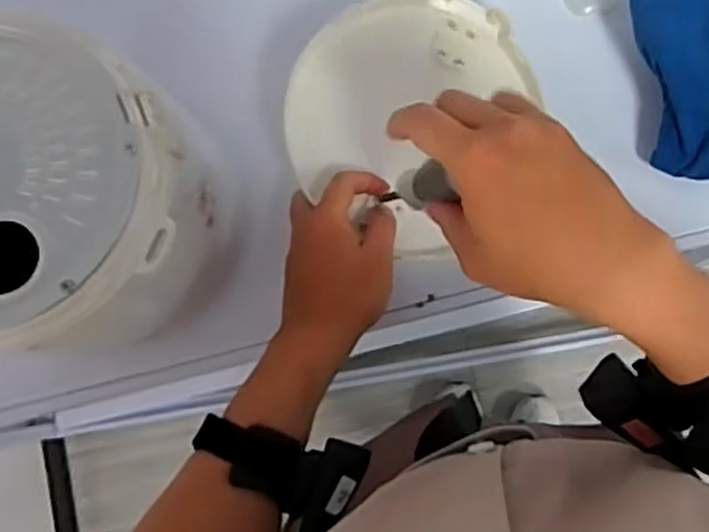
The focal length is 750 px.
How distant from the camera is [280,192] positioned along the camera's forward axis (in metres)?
0.650

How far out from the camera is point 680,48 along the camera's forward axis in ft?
1.766

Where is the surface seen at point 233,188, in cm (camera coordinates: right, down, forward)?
(-8.7, -6.1, 60.7)

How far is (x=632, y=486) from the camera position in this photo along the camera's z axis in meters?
0.351

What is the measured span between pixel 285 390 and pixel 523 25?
1.295 ft

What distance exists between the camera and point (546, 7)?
649 millimetres

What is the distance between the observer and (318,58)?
1.900 feet

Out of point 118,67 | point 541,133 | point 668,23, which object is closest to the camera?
point 541,133

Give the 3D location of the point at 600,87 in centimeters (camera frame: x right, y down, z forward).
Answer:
(23.0, -16.8, 66.2)

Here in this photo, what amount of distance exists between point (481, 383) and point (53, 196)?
1192 mm

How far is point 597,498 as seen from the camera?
13.79 inches

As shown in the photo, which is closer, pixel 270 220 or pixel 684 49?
pixel 684 49

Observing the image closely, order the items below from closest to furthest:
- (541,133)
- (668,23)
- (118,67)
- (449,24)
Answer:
(541,133)
(118,67)
(668,23)
(449,24)

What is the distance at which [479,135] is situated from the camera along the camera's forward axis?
0.357m

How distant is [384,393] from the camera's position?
1.623m

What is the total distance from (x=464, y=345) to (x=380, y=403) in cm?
22.1

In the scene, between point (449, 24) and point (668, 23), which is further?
point (449, 24)

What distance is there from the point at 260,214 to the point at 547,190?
35.4cm

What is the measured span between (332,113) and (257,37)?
149 mm

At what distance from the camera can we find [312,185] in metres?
0.585

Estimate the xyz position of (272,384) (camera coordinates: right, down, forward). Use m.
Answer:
(-0.047, 0.075, 0.507)

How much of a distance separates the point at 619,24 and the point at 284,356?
401mm

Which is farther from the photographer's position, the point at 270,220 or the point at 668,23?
the point at 270,220
